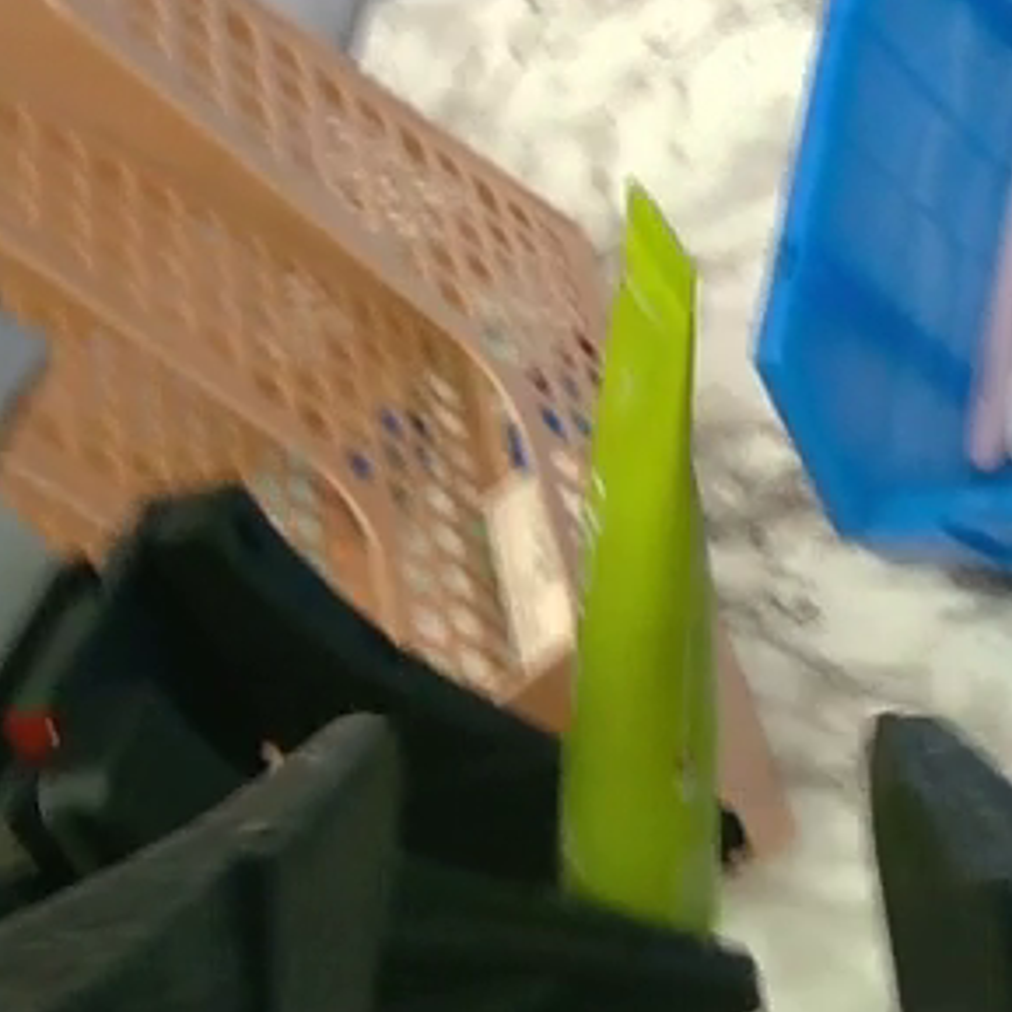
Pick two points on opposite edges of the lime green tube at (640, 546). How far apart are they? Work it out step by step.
True span ≈ 11.7 cm
Edge pixels: (640, 194), (640, 915)
Span in pixels = 915 - 194 = 721 px
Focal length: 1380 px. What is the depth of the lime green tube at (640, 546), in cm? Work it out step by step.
Depth = focal length · true span / span in pixels = 1380 · 11.7 / 721 = 22.4 cm
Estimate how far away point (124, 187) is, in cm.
51.9
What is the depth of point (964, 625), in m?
0.46
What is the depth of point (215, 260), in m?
0.54
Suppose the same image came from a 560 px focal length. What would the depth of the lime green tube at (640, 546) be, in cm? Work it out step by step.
Depth = focal length · true span / span in pixels = 560 · 11.7 / 721 = 9.1 cm
